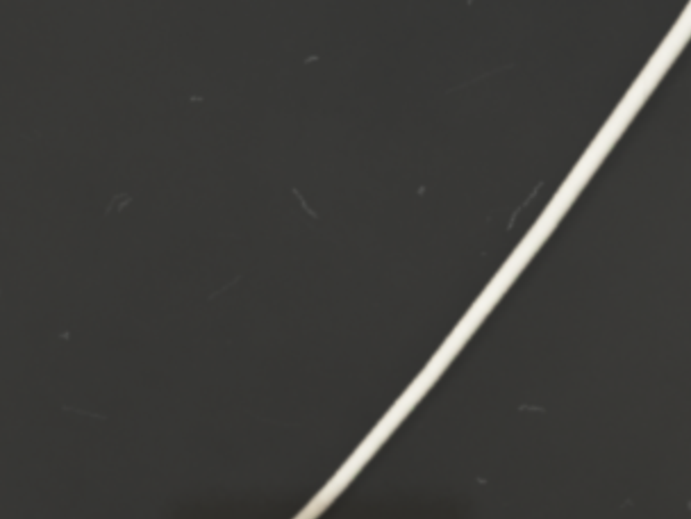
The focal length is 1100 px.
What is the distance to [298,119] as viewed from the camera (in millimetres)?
184

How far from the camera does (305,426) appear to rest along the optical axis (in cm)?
22.0

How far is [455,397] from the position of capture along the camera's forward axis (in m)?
0.21

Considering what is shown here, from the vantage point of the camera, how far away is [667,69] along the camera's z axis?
0.17 m

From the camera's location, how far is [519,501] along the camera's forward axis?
22.3 cm
